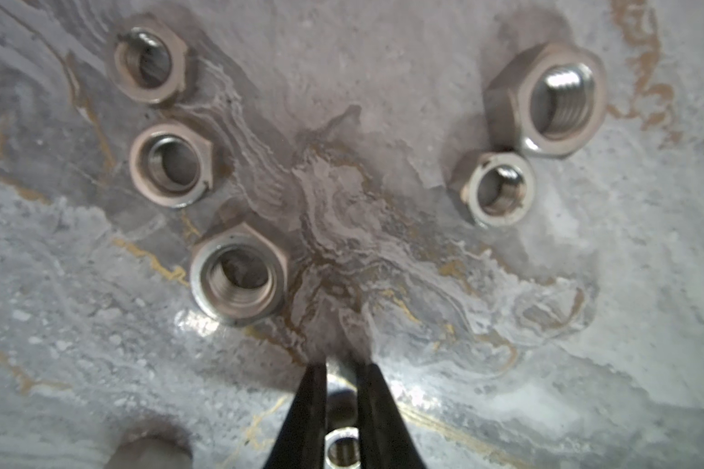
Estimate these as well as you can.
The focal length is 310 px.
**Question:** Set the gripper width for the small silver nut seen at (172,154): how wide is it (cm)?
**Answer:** roughly 1.8 cm

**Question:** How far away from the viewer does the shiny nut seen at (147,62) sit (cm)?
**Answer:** roughly 7.3 cm

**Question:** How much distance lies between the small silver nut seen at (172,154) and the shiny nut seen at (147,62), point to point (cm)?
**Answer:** roughly 2.0 cm

